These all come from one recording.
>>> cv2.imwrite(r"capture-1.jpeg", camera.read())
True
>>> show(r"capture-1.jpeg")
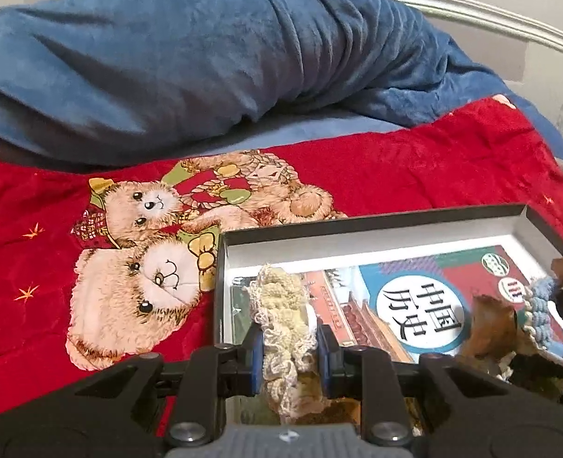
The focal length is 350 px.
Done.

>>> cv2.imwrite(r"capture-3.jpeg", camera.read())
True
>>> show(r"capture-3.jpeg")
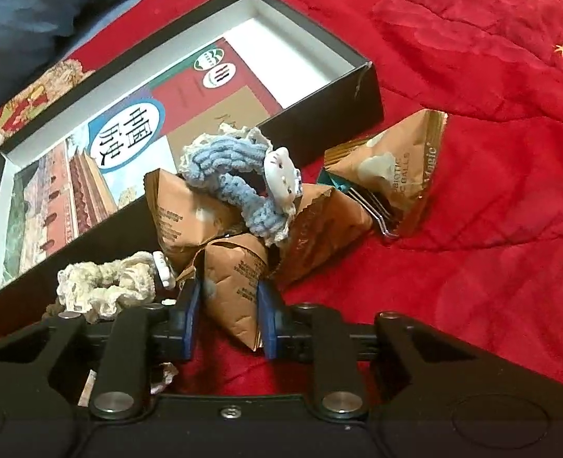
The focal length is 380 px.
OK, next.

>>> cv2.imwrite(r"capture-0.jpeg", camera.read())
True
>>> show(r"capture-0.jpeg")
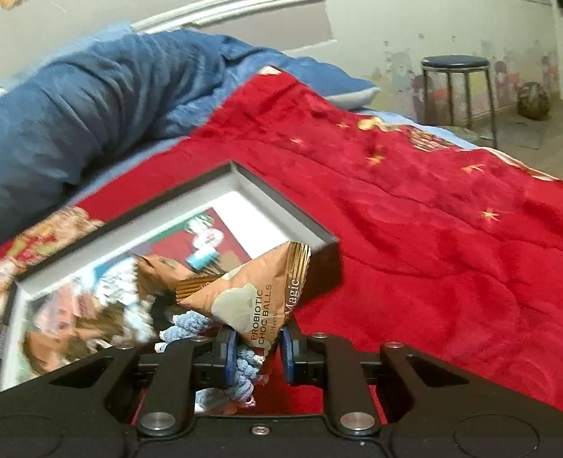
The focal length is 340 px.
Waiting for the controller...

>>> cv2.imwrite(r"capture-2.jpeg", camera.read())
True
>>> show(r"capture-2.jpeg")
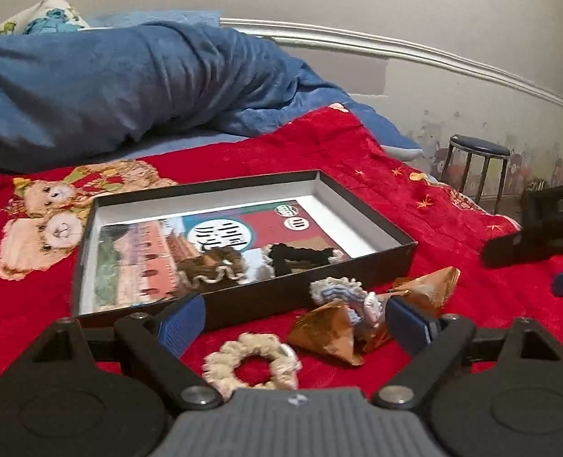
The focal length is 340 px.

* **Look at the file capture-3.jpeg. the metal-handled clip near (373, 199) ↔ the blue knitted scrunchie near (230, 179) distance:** 7.1cm
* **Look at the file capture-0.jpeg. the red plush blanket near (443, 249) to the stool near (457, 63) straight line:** 119.7cm
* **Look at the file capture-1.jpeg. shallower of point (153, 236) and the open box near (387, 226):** the open box near (387, 226)
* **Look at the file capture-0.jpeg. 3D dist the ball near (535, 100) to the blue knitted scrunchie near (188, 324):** 226.8cm
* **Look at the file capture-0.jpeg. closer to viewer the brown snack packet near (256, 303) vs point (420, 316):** the brown snack packet near (256, 303)
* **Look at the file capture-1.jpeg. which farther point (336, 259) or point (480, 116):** point (480, 116)
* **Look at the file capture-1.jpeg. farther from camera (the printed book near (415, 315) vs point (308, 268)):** point (308, 268)
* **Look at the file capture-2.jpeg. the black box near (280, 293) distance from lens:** 27.6cm
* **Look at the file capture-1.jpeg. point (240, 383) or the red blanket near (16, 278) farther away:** the red blanket near (16, 278)
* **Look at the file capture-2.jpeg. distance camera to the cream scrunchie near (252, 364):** 23.5cm
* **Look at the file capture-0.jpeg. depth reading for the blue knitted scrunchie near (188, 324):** 14.1cm
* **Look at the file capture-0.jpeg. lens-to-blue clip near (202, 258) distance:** 31.2cm
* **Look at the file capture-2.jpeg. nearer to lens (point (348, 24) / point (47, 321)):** point (47, 321)
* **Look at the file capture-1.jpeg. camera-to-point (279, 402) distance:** 12.1cm
